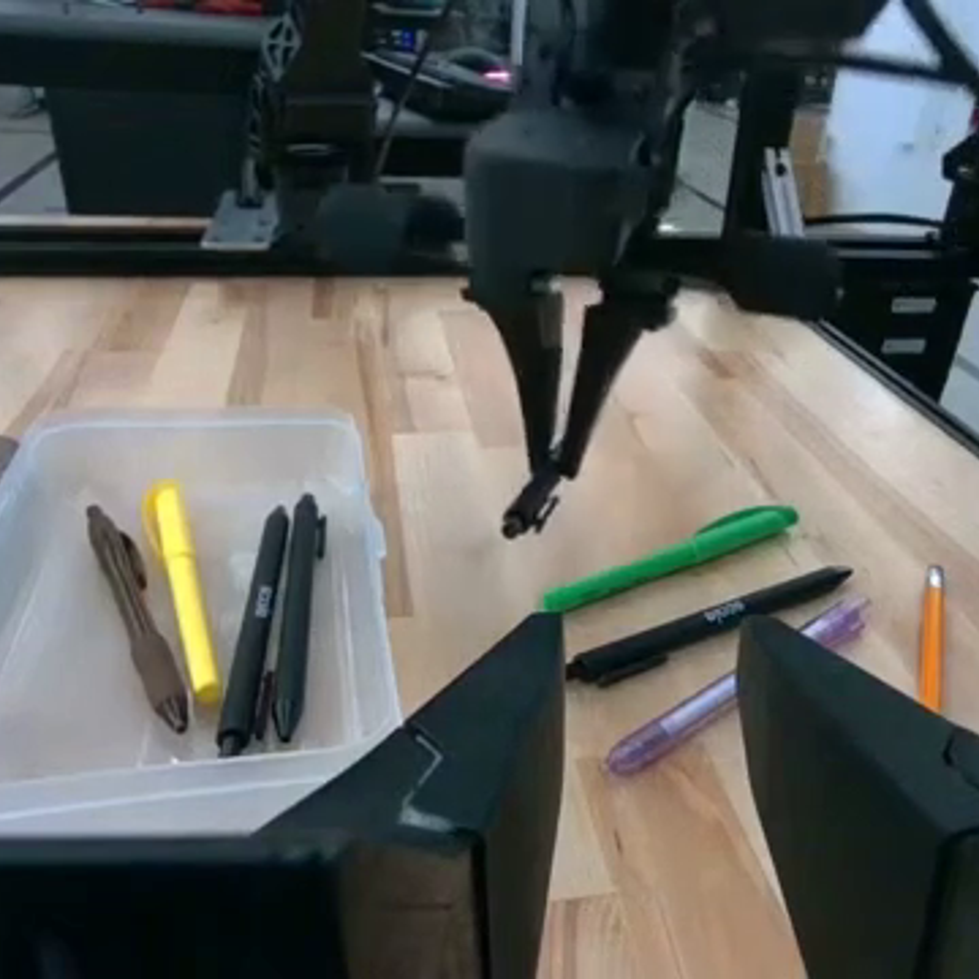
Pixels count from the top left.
Need to know: does aligning with the black pen at [708, 626] require a leftward move of the jaws? (Y/N)
=> N.
How far does the orange pencil at [928, 632] sit from the gripper fingertips? (Unit: inches)
=> 10.7 inches.
How far past the fingertips, in the pointing direction, is the green pen at [675, 558]? (Unit: inches)
=> 10.4 inches.
how far forward must the claw go to be level with the black pen at [708, 626]
(Unit: inches)
=> 8.6 inches.
How much lateral travel brings the tool tip in line with the green pen at [675, 558]? (Unit: inches)
=> 1.4 inches right.
